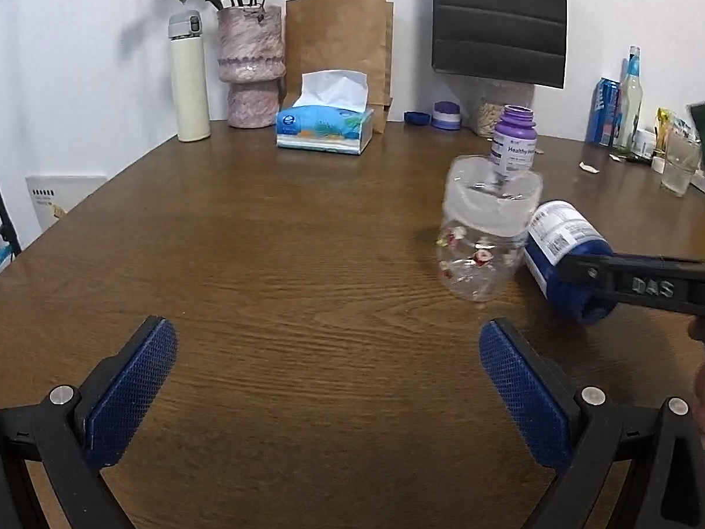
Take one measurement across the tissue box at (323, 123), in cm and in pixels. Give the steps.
Physical span ≈ 7.0 cm
Endpoints: (322, 151), (325, 106)
Span in pixels = √((325 - 322)² + (151 - 106)²) = 45 px
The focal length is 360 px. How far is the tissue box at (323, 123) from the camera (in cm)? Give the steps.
Depth = focal length × physical span / span in pixels = 360 × 7.0 / 45 = 56.0 cm
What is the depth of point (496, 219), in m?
0.21
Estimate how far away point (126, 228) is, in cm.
34.0
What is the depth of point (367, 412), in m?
0.17
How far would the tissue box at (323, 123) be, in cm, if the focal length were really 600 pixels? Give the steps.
Depth = focal length × physical span / span in pixels = 600 × 7.0 / 45 = 93.3 cm
